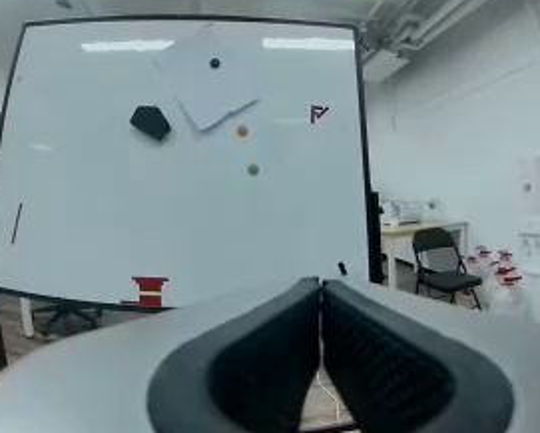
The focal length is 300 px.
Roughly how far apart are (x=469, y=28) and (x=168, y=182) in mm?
3611

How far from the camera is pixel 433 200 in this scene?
3602mm

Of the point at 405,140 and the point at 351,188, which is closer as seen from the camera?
the point at 351,188

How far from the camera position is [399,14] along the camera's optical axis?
2889mm

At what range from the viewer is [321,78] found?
0.876 m

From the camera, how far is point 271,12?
11.011ft

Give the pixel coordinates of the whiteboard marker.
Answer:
(16, 222)

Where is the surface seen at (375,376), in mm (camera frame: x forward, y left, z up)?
(86, -29, -49)

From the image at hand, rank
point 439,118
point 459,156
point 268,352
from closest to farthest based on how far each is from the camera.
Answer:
point 268,352 < point 459,156 < point 439,118

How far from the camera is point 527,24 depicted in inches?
69.27

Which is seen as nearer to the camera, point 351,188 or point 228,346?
point 228,346

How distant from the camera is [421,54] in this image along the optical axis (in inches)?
137.27

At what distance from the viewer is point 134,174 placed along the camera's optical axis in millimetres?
874

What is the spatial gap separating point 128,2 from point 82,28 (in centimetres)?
335.2

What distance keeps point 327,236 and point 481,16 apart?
130.16 inches

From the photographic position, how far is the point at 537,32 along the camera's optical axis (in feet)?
5.547

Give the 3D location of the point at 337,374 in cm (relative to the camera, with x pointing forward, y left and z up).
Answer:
(11.1, -2.3, -6.0)

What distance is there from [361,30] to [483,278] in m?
3.268
